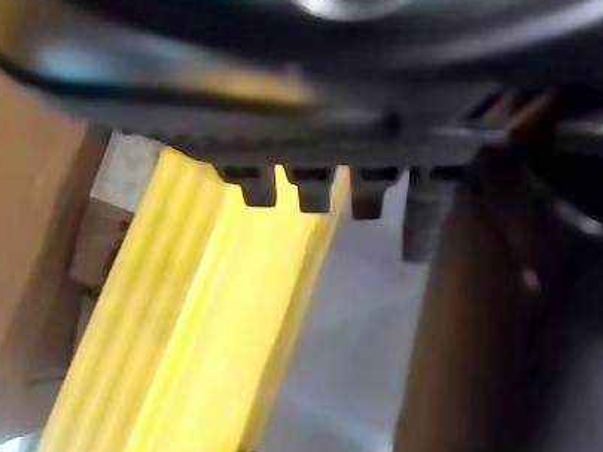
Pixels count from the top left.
Which is at less depth: point <295, 136> or point <73, 375>? Answer in a sentence.
I'd say point <295, 136>.
How far is point <103, 194> from me, looking through this camera? No need to be exact. Tell me briefly.
Looks like 50 centimeters.
How far are point <103, 194> and point <295, 136> from each other? No need to be exact. Tell me briefly.
Somewhere around 48 centimeters.
